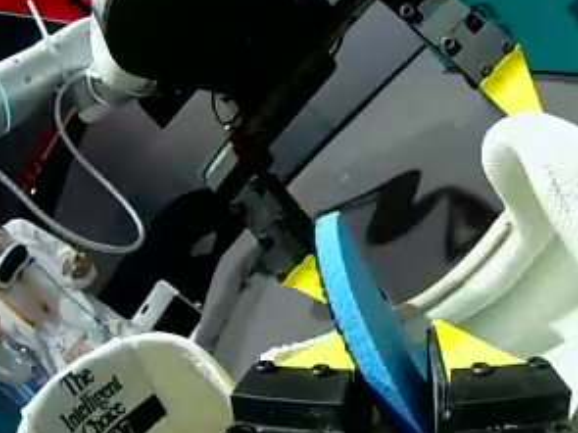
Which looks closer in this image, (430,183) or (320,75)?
(320,75)

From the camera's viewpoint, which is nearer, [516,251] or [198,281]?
[516,251]

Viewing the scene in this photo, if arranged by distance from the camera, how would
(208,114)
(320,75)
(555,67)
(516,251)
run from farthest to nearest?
(208,114) → (555,67) → (320,75) → (516,251)

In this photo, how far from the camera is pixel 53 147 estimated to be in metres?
2.687

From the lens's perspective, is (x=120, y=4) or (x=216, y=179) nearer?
(x=120, y=4)

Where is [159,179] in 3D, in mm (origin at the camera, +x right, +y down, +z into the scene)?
(-838, -217, 2577)

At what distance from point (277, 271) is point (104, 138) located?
105.92 inches

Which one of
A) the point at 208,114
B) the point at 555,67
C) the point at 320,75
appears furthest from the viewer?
the point at 208,114

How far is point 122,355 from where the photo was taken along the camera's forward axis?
0.104 metres

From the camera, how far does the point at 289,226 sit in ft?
0.558

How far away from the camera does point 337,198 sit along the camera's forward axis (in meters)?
0.586

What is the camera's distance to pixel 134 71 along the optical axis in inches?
5.36

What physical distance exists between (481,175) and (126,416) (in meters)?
0.313

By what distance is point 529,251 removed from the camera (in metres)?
0.108

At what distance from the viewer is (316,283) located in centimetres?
16.1

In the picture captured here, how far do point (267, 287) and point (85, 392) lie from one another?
1.609 ft

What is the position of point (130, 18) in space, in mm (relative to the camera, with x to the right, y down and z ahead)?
(-54, -59, 116)

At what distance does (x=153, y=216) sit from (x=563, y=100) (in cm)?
261.1

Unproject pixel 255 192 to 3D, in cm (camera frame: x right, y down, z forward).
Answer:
(-1.4, -1.0, 17.9)

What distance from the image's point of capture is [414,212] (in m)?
0.375

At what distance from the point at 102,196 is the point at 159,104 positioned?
71.5 cm

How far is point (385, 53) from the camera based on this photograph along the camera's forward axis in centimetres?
236.4
